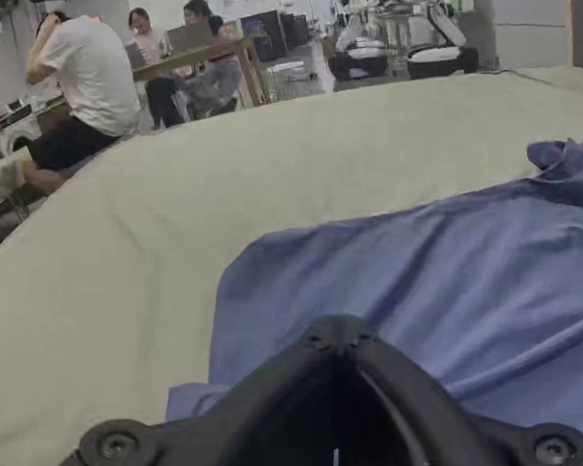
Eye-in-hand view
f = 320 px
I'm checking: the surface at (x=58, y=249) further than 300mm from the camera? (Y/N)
Y
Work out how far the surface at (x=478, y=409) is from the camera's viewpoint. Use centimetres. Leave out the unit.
16.8
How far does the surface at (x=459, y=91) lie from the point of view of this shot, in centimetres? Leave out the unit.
75.2
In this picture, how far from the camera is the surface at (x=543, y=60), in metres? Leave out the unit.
2.187
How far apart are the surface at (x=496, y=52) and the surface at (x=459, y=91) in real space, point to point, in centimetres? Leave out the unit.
257.7
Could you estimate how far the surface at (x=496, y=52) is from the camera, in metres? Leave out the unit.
2.312
